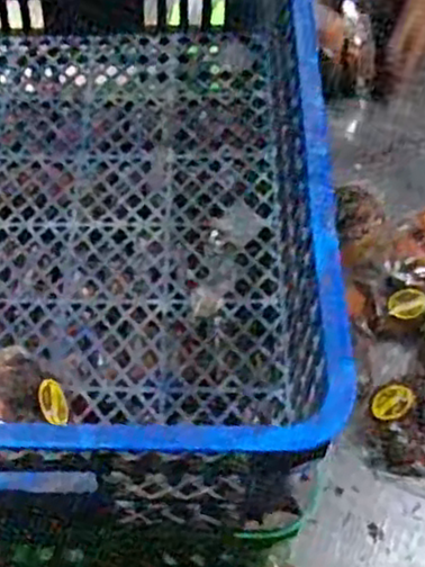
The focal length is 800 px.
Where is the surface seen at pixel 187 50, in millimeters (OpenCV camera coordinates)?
(-30, -244, 900)

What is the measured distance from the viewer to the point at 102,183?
77.9cm

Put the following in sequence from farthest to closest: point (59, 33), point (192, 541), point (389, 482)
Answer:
point (59, 33), point (389, 482), point (192, 541)

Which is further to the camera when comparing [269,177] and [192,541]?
[269,177]

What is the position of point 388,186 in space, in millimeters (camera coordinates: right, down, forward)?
(195, -105, 957)

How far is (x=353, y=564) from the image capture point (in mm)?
697

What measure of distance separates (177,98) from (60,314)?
0.29 metres

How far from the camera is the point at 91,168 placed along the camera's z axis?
0.79 metres

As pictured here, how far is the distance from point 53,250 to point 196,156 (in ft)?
0.57

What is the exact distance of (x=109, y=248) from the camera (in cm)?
73.3

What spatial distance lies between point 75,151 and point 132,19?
0.631 ft

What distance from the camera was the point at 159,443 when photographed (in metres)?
0.48

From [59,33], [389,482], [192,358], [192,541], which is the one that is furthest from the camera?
[59,33]

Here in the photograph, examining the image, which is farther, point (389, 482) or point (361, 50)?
point (361, 50)

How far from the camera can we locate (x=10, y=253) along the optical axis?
724 millimetres

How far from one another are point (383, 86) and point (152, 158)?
36.5 cm

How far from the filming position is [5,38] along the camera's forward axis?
0.90 m

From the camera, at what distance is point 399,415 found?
0.75 m

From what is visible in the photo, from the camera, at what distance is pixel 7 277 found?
2.315 ft

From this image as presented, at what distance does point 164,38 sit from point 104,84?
0.298ft

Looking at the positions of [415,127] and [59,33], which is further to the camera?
[415,127]

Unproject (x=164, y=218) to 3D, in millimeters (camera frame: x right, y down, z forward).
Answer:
(-45, -58, 755)

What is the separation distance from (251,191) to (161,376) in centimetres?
21.8
